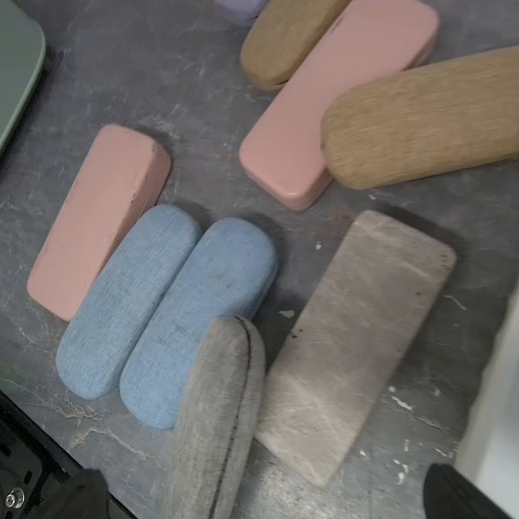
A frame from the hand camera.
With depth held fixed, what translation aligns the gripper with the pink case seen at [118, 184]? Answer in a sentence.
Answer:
Along its own axes, the gripper should go toward the pink case seen at [118, 184] by 0.128 meters to the left and 0.034 meters up.
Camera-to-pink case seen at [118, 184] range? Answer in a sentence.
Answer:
The estimated depth of the pink case seen at [118, 184] from the camera is 0.289 meters.
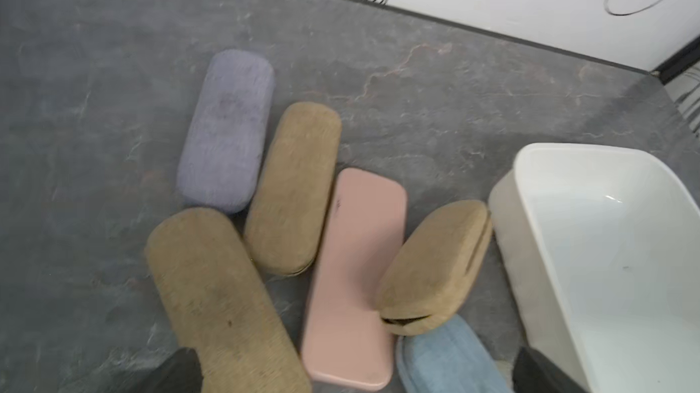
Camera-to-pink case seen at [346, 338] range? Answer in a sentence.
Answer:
The estimated depth of the pink case from the camera is 0.243 meters.
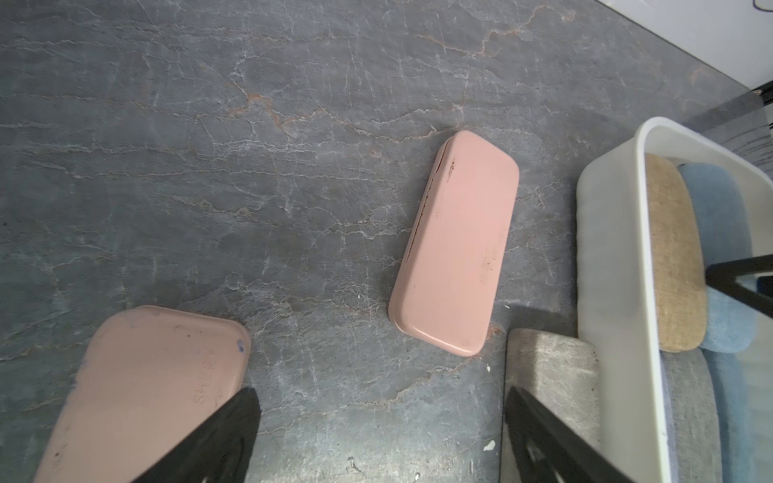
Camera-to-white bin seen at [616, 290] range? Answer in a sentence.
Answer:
The estimated depth of the white bin from the camera is 0.223 meters.
